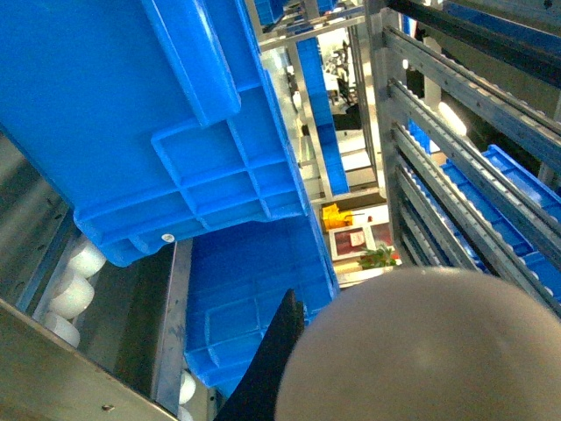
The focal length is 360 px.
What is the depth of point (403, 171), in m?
1.126
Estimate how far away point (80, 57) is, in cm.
18.3
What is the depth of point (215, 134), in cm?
21.7
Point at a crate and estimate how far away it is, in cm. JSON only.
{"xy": [154, 129], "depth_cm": 21.1}
